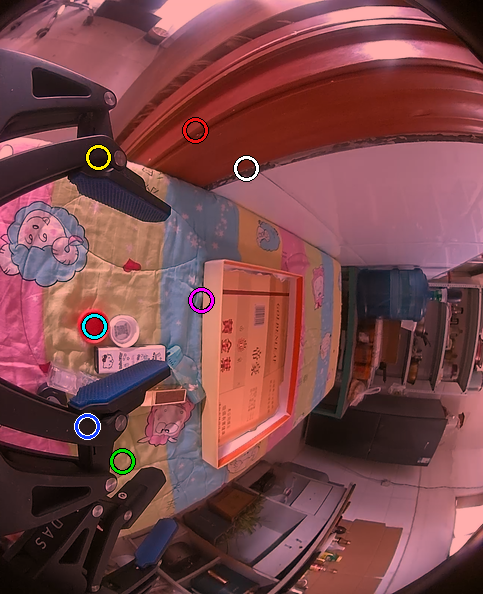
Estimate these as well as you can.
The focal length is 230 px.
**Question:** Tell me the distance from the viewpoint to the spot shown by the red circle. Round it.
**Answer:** about 19 centimeters

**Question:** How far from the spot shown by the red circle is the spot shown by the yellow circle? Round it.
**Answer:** about 17 centimeters

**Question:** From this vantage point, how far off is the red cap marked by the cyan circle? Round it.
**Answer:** about 19 centimeters

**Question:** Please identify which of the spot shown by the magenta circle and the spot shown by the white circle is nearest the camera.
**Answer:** the spot shown by the white circle

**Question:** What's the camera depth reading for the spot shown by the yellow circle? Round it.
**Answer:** about 6 centimeters

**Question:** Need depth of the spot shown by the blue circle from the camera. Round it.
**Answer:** about 5 centimeters

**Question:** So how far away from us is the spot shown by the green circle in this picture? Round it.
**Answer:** about 19 centimeters

